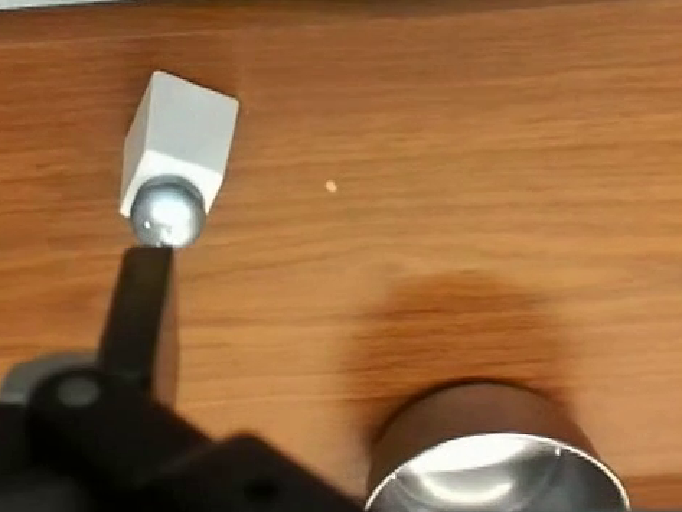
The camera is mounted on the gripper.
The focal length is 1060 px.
### By how much does the camera's distance to the surface at (577, 232) exceed its distance to the surface at (101, 470)? Answer in a sentence.
The depth offset of the surface at (577, 232) relative to the surface at (101, 470) is 350 millimetres.

### By how much does the camera's distance to the surface at (358, 281) exceed its distance to the surface at (466, 51)? Answer in a sentence.
The depth offset of the surface at (358, 281) relative to the surface at (466, 51) is 61 millimetres.

### By how much does the camera's distance to the surface at (382, 456) exceed its distance to the surface at (51, 159)? Answer in a sentence.
The depth offset of the surface at (382, 456) relative to the surface at (51, 159) is 65 millimetres.

### Distance of the surface at (663, 181) from the lens? Answer in a sentence.
As far as I can tell, the surface at (663, 181) is 440 millimetres from the camera.

